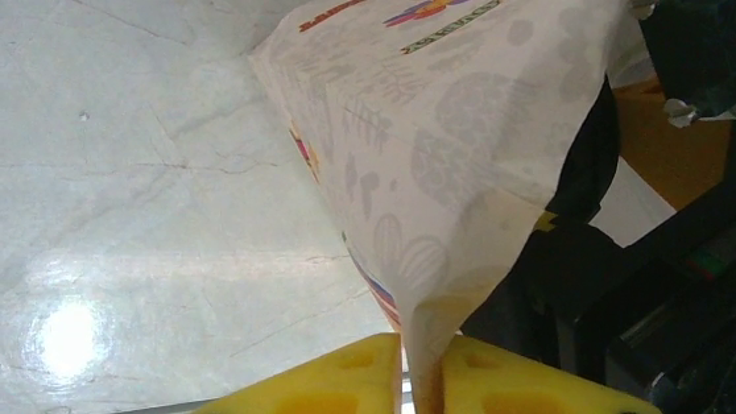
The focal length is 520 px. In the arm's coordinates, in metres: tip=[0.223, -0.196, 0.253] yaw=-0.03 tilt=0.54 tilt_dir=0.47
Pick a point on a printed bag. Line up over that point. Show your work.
Printed bag: pixel (462, 111)
Where the gripper would land: (225, 152)
Offset right in the picture ≈ 0.008 m
Offset up in the picture ≈ 0.044 m
Picture right, in the arm's axes = (cos(yaw), sin(yaw)) = (cos(-0.03), sin(-0.03)) = (1.000, -0.030)
Picture up, in the arm's axes = (-sin(yaw), cos(yaw)) = (0.030, 1.000)
Move = offset right · picture right + offset up · picture up = 0.008 · (1.000, -0.030) + 0.044 · (0.030, 1.000) = (0.009, 0.044) m
New position = tip + move = (0.223, -0.196) + (0.009, 0.044) = (0.232, -0.152) m
Distance to move = √(0.009² + 0.044²) = 0.045 m
Lined up already (within 0.02 m)? 0.045 ≥ 0.02, so no
